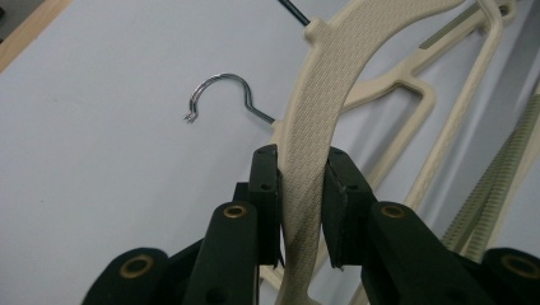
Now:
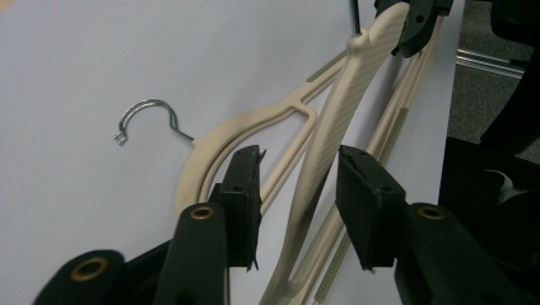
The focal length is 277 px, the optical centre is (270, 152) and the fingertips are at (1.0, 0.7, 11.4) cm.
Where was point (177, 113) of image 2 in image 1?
[253, 89]
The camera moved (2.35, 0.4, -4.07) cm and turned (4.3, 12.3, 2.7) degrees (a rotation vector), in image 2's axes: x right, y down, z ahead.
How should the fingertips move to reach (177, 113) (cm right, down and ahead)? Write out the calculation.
Same point in image 1: (253, 89)
Lens distortion: small
Without the rotation = (253, 89) rotated by (-4.3, -12.3, -2.7) degrees = (190, 111)
Shift in x = 190 - 177 = 13 px
Pixels from centre = 190 - 270 = -80 px
Depth = (focal length · move right - pixels from centre · move ahead) / shift = (277 · 2.35 - (-80) · (-4.07)) / 13 = (650.95 - 325.6) / 13 = 325.35 / 13 = 25.0 cm
Right of the camera = (x - centre x) · depth / focal length = (177 - 270) · 25.0 / 277 = -8.4 cm
Down from the camera = (y - centre y) · depth / focal length = (113 - 152) · 25.0 / 277 = -3.5 cm
Offset = (right, down, depth) - fingertips = (-8.4, -3.5, 25.0) - (1.0, 0.7, 11.4) = (-9.4, -4.2, 13.6) cm
Between the fingers? no
